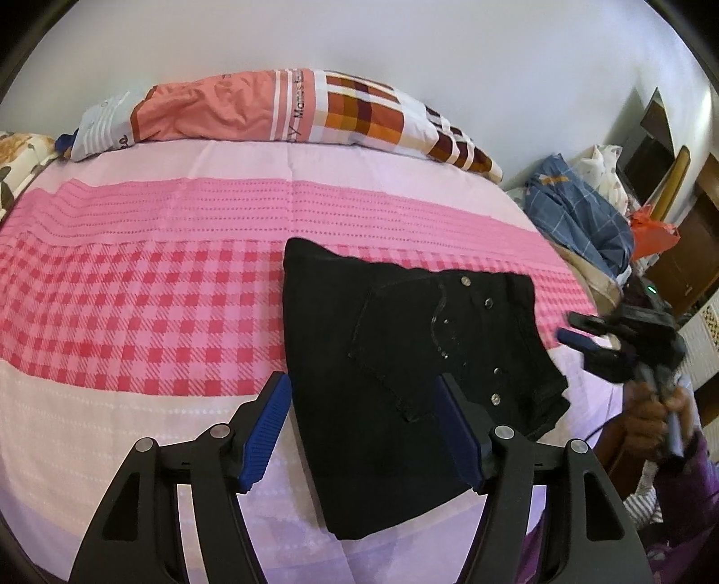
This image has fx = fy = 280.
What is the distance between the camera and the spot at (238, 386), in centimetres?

Depth: 18.2 cm.

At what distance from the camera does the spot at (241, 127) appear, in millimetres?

379 mm or so.

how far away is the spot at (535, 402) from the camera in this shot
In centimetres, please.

It's roughly 21.7 cm from the lens.

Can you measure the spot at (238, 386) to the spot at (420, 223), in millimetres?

roughly 320 mm

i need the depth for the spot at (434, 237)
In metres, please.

It's 0.373 m away.

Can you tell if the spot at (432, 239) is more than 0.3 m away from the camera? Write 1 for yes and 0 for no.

1

